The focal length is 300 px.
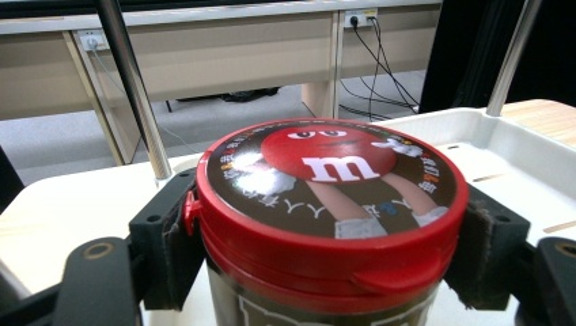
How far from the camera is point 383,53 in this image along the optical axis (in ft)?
5.876

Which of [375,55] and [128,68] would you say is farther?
[375,55]

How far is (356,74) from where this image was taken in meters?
1.822

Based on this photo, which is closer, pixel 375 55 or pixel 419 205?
pixel 419 205

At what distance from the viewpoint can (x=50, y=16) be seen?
106.4 cm

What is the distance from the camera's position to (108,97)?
4.213ft

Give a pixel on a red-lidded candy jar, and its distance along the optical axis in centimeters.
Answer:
[332,224], 5.8 centimeters

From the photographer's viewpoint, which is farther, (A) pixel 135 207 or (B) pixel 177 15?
(B) pixel 177 15

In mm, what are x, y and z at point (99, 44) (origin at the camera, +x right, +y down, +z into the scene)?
(-745, -471, 1157)

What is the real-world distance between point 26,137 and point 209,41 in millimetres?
1342

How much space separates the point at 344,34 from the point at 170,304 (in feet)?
5.895

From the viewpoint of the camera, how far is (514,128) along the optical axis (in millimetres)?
273

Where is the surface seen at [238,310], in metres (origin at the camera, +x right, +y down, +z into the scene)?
(-0.012, 0.034, 0.068)

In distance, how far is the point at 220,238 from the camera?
6.3 cm

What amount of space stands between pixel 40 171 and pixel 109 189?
5.132 feet

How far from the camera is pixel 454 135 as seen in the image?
31.3 centimetres

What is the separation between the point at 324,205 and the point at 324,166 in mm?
17

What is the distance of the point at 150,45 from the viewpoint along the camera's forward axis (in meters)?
1.314
